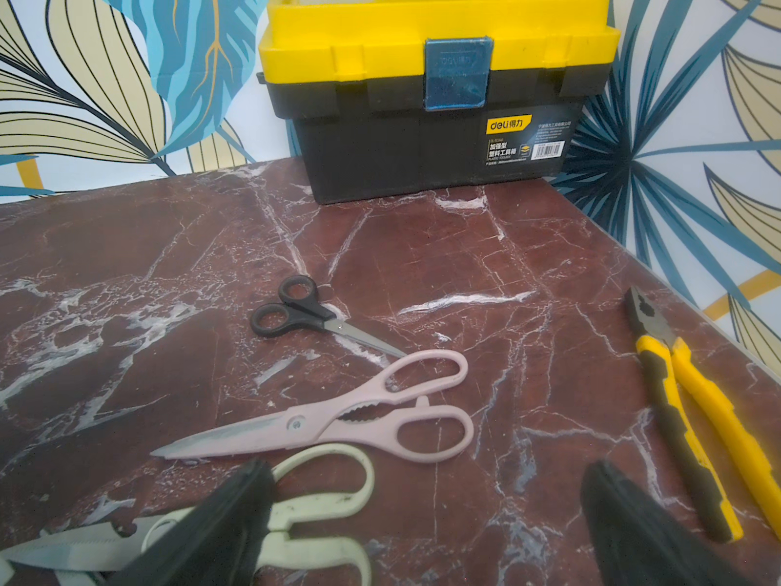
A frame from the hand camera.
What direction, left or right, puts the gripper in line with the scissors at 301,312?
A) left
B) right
A)
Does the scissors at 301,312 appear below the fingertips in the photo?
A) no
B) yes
A)
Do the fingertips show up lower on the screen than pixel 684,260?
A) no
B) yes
B)
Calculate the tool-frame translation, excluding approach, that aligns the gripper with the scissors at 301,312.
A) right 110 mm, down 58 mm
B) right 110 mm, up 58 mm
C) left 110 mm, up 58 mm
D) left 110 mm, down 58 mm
D)
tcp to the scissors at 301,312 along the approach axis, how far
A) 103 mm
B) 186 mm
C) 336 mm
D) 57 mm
B)
